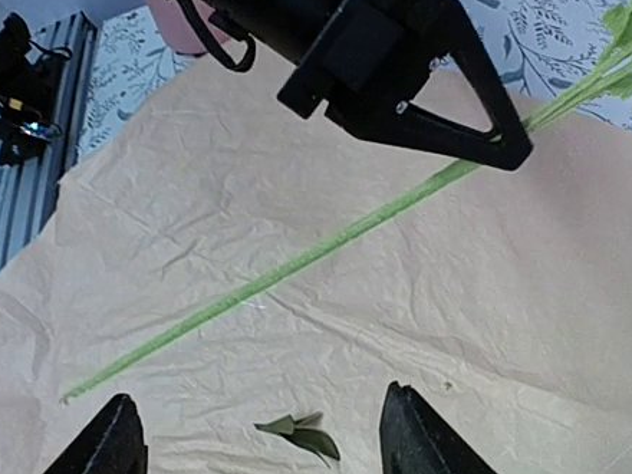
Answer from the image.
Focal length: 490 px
For the fingers to line up with the paper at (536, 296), the hand should shift 194 millimeters right.
The camera is separated from the paper by 296 millimeters.
